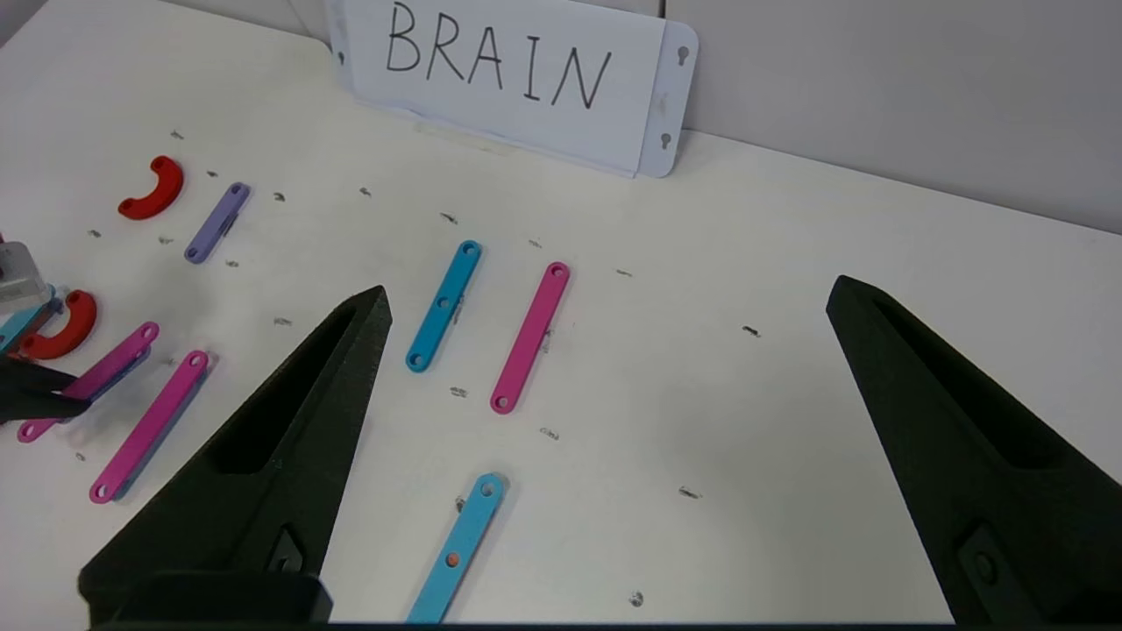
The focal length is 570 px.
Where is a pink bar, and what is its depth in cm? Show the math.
Location: (539, 316)
Edges: (498, 413), (562, 263)
Apparent size = sqrt((562 - 498)^2 + (413 - 263)^2) = 163 px
Real size ≈ 12.9 cm
Distance from the camera = focal length * real size / apparent size = 570 * 12.9 / 163 = 45.1 cm
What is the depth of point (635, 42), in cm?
42.7
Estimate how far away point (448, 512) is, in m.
0.397
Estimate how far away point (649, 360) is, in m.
0.423
